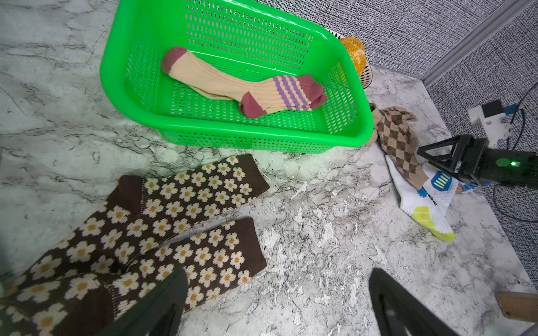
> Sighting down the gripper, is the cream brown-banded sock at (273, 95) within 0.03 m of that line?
no
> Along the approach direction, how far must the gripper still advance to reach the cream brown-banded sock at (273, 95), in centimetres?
32.7 cm
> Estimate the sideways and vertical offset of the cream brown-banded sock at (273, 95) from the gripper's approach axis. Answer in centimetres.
left: 0.2 cm, then up: 4.7 cm
